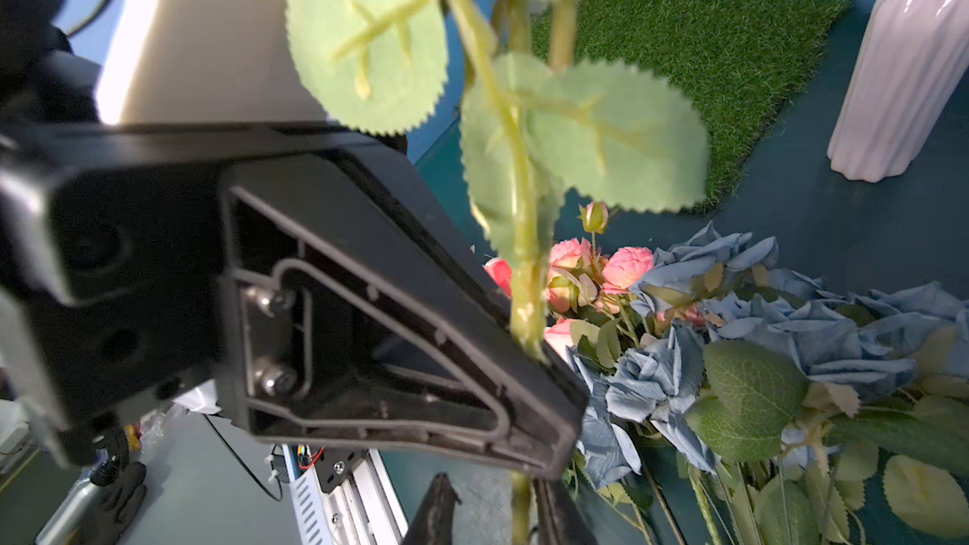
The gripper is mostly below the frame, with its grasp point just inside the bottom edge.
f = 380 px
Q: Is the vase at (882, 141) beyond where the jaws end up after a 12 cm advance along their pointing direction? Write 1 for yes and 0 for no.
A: 1
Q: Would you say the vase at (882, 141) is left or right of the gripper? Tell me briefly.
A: The vase at (882, 141) is positioned to the gripper's right.
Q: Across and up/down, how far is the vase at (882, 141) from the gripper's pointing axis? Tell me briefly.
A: Go 31.6 cm right and 4.9 cm up.
